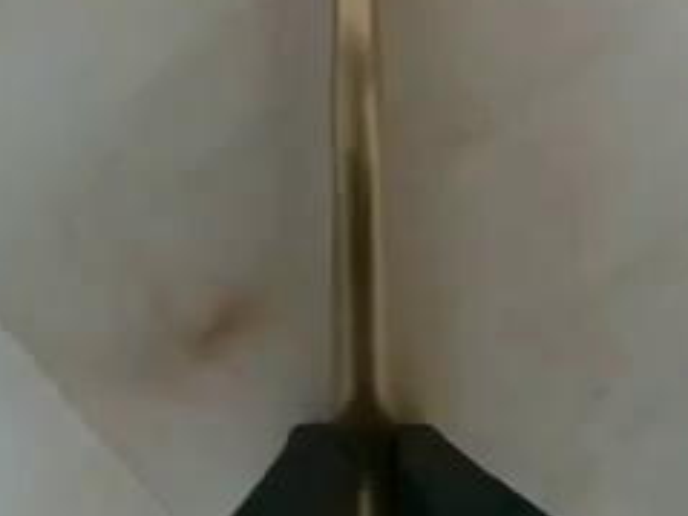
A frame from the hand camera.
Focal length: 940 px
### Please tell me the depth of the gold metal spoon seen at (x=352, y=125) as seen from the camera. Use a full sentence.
Looking through the camera, the gold metal spoon seen at (x=352, y=125) is about 9.5 cm away.

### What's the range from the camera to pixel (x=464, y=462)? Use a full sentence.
Relative to the camera, pixel (x=464, y=462) sits at a depth of 9.3 cm.

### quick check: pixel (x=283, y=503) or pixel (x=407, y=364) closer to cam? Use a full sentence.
Between pixel (x=283, y=503) and pixel (x=407, y=364), the one that comes first in depth is pixel (x=283, y=503).

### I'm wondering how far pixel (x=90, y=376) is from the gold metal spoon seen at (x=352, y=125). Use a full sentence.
Pixel (x=90, y=376) lies at a distance from the gold metal spoon seen at (x=352, y=125) of about 4.0 cm.

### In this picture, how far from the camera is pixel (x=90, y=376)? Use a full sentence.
Seen from the camera, pixel (x=90, y=376) lies at a depth of 10.1 cm.

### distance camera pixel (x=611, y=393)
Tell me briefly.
The depth of pixel (x=611, y=393) is 10.1 cm.

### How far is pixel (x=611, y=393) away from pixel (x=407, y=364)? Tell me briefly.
Between pixel (x=611, y=393) and pixel (x=407, y=364), the distance is 2.2 cm.

